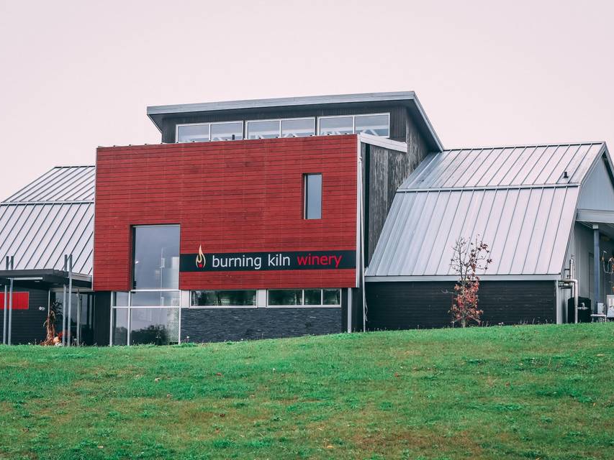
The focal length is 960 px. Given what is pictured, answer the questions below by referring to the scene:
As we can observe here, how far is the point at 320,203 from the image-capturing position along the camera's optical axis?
3445 centimetres

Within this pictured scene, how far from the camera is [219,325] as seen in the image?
3465cm

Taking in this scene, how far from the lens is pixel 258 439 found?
16.1 m

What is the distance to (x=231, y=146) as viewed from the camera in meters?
35.3

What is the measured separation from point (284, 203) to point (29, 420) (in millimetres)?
17916

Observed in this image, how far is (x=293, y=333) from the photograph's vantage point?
3375 cm

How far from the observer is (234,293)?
34779 millimetres

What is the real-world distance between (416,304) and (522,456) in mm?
19889

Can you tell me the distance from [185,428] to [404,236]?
69.0 feet

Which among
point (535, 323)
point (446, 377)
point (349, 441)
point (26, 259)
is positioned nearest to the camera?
point (349, 441)

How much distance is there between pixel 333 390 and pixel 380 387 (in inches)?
37.7

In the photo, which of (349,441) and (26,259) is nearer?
(349,441)

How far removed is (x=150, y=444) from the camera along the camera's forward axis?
16.0 m

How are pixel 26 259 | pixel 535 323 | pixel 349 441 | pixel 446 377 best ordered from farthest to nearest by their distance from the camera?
pixel 26 259 → pixel 535 323 → pixel 446 377 → pixel 349 441

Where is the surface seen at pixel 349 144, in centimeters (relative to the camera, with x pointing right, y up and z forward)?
(152, 305, 3431)

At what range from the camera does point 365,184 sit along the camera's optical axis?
35659mm

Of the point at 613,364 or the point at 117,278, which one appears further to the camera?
the point at 117,278

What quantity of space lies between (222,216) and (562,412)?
781 inches

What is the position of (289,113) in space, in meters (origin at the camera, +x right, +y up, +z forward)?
(-0.75, 4.83, 39.84)

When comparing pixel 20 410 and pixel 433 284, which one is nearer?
pixel 20 410

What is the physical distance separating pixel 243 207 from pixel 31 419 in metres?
17.9

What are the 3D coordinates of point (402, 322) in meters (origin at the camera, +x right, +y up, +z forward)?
(3.46, -3.35, 34.74)

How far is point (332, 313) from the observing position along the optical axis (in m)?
33.7
